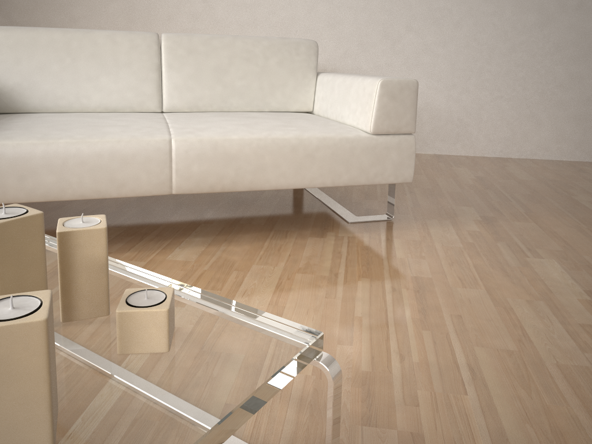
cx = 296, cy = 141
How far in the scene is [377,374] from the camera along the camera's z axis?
1.03 metres

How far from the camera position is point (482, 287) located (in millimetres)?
1455

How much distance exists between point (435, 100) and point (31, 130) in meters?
2.69

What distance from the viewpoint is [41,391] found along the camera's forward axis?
48 centimetres

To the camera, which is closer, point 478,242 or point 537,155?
point 478,242

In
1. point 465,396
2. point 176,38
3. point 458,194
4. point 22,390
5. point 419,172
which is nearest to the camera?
point 22,390

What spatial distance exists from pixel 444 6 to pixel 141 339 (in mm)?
3274

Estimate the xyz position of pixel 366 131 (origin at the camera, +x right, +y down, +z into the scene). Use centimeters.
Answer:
(26, -3, 185)

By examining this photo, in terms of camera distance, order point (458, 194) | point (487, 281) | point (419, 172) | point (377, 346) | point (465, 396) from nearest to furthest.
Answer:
point (465, 396) → point (377, 346) → point (487, 281) → point (458, 194) → point (419, 172)

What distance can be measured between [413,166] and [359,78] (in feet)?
1.29

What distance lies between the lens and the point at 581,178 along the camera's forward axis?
115 inches

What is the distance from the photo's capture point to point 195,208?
2.15 meters

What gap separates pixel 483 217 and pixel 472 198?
0.31 m

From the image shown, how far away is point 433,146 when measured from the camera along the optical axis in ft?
11.8

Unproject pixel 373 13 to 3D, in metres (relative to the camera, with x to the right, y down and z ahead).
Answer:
(0.54, -0.89, 3.53)

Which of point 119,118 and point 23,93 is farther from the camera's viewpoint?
point 23,93

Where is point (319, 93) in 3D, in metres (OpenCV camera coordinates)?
(0.11, -0.22, 2.33)

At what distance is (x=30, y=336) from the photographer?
1.53 ft

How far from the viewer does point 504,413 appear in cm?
93

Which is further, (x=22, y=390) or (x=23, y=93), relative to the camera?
(x=23, y=93)

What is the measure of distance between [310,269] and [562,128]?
2.66m

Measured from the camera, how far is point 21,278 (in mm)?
623

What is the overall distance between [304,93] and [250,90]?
0.85ft
